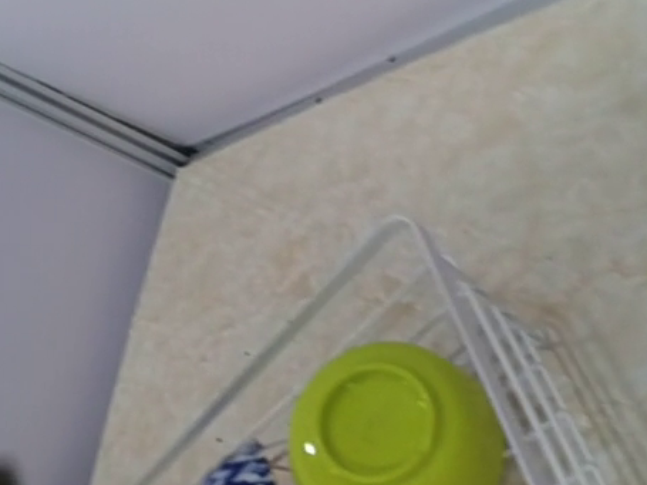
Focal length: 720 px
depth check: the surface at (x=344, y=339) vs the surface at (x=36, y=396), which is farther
the surface at (x=36, y=396)

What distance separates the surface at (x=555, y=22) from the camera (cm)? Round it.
roughly 48 centimeters

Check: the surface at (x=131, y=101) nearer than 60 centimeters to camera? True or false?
false

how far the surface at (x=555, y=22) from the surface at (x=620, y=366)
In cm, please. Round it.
roughly 25 centimeters

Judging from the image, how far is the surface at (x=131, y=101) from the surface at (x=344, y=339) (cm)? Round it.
roughly 46 centimeters

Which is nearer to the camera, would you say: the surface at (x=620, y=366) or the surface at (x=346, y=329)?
the surface at (x=620, y=366)

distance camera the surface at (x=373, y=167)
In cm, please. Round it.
roughly 58 centimeters

